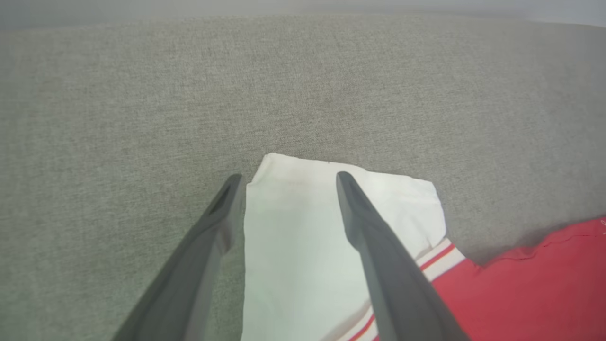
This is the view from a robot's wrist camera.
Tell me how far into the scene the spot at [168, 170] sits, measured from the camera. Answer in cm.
It's about 14.5 centimeters away.
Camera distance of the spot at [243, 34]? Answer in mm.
The camera is 179 millimeters from the spot at [243, 34].
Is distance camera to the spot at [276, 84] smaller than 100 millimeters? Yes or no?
No
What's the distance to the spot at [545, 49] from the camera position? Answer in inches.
Maybe 10.0 inches.
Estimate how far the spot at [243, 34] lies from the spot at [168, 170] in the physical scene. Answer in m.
The distance is about 0.116 meters.
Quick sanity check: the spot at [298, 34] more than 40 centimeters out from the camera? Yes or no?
No
